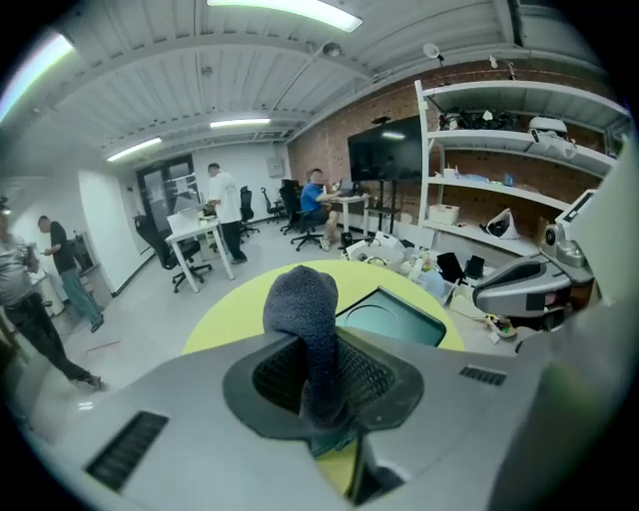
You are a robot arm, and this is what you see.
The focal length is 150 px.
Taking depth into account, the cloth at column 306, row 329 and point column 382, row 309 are 19.7 cm apart.
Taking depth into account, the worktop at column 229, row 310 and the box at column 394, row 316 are 39.7 cm apart.
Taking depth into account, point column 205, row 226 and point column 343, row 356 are 200.2 cm apart.
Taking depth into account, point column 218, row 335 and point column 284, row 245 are 264.5 cm apart.
